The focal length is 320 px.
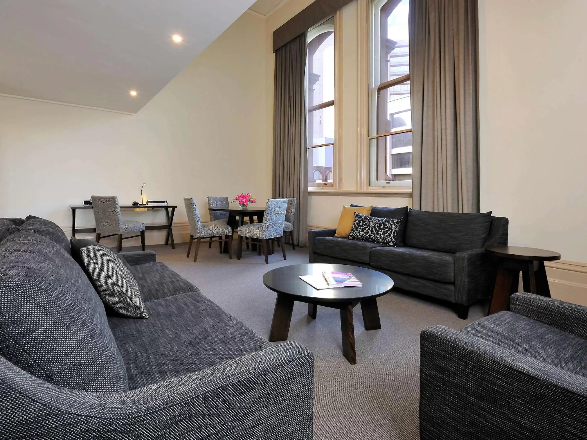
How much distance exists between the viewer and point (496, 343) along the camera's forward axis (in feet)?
3.86

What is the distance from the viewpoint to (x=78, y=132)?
4801 millimetres

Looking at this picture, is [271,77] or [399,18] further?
[271,77]

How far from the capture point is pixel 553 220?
276 cm

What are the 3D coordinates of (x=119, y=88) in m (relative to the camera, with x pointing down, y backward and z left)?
(-1.61, -3.93, 2.14)

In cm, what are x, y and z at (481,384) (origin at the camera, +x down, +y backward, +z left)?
(47, -90, -53)

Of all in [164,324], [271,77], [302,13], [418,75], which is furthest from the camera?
[271,77]

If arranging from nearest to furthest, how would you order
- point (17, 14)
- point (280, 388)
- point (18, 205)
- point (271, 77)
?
point (280, 388) < point (17, 14) < point (18, 205) < point (271, 77)

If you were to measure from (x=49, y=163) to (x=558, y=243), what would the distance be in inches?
242

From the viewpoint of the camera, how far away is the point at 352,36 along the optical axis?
471 centimetres

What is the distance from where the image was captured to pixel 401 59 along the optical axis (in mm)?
4312

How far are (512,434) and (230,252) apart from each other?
3.97m

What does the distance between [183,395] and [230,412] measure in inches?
4.9

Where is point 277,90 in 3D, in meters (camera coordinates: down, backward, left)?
(-2.47, -6.11, 0.30)

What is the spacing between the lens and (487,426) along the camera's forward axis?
889 mm

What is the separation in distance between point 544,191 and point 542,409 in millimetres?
2656

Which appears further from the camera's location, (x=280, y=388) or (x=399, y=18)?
(x=399, y=18)

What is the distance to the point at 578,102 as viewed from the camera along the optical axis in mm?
2586

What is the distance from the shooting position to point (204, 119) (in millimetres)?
5848

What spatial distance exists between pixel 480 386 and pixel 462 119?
3058 mm

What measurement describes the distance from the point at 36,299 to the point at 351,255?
295 cm

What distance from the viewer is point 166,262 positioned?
415 cm

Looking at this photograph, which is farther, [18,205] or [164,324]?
[18,205]
